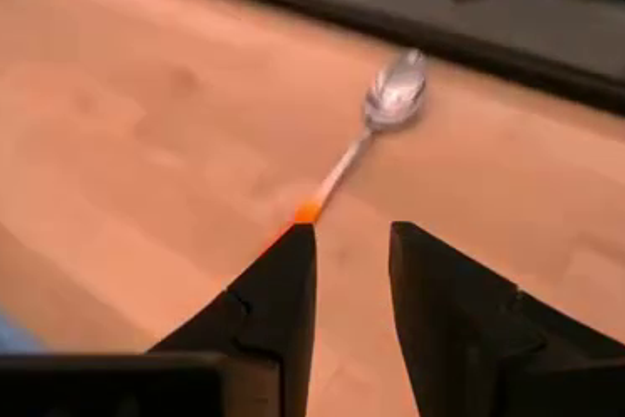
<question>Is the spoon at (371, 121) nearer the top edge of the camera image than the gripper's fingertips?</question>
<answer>yes</answer>
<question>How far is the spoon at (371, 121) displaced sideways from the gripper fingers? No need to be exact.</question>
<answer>right by 4 cm</answer>
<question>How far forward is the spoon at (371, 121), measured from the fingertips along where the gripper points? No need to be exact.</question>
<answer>approx. 28 cm</answer>
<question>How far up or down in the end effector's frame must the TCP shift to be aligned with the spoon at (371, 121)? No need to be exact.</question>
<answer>down by 6 cm</answer>
